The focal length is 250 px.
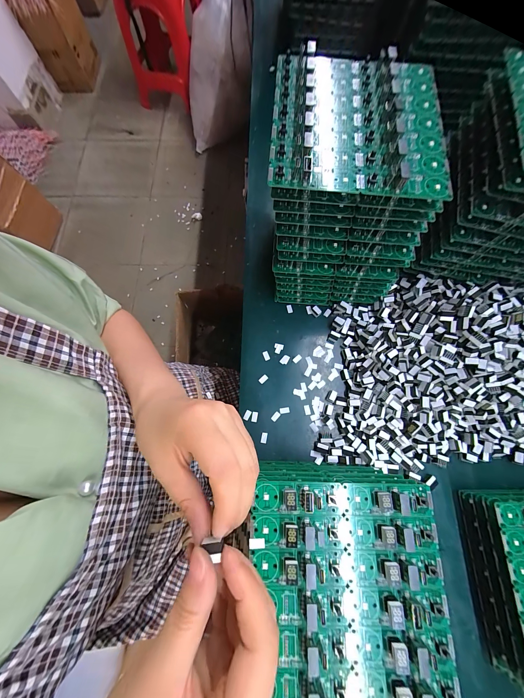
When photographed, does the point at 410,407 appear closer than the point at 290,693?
No

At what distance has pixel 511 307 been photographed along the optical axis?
0.264 meters

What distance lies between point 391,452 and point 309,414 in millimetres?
97

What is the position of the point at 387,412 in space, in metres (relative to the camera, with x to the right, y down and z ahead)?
(0.139, 0.070, 0.271)

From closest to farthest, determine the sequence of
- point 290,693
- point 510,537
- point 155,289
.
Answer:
point 290,693, point 510,537, point 155,289

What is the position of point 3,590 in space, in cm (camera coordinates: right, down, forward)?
(-13.2, 12.3, 12.6)

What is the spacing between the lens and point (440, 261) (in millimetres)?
279

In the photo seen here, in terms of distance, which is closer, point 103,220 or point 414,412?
point 414,412

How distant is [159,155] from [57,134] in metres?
0.550

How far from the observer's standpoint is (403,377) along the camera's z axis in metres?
0.270

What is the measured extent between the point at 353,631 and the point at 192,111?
5.873 ft

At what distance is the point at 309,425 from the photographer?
0.289 metres

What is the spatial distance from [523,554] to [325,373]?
0.763 feet

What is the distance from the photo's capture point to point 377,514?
0.184 meters

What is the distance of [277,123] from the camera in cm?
19.4

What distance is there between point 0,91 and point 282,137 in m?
1.691

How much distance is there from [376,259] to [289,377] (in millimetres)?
160

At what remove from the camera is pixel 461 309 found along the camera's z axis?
26.4cm

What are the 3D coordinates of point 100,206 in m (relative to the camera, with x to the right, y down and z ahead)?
(-0.776, -0.685, 1.184)

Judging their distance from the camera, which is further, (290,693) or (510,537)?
(510,537)

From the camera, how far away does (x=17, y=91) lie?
1.069 meters

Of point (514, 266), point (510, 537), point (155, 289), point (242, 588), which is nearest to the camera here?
point (242, 588)

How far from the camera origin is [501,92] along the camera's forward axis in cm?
22.7
